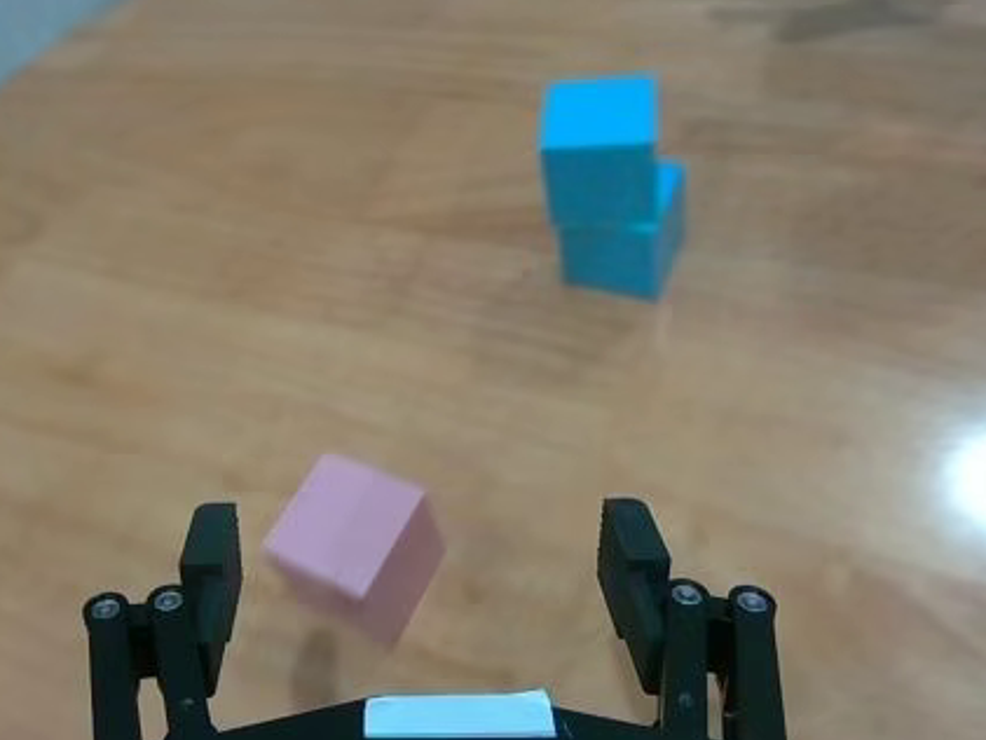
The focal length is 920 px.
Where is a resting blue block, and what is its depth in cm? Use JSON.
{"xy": [598, 125], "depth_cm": 24.7}
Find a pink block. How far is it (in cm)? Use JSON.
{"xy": [359, 546], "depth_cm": 21.2}
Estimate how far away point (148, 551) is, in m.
0.261
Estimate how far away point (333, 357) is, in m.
0.295
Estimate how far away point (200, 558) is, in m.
0.154
